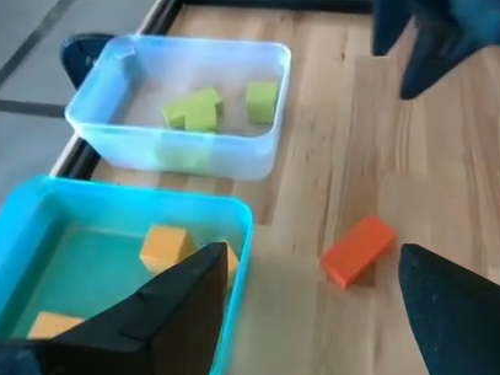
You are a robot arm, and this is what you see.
### Sideways, where's the teal bin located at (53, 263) compared to the fingertips? Reply in plain English.
For the teal bin: 20.6 cm left.

### fingertips to the orange bar located at (356, 251), forward component along the approach axis only? Reply in plain English.
Something like 18.5 cm.

### Vertically, in the tool's frame, how far is it from the tool tip's line to the teal bin? Reply in plain English.
Shift 11.4 cm down to line up.

### How far ahead along the tool axis is the teal bin from the TCP? Reply in plain English.
That'd be 19.7 cm.

### Sighting down the gripper, is the orange bar located at (356, 251) within 5 cm of that line?
no

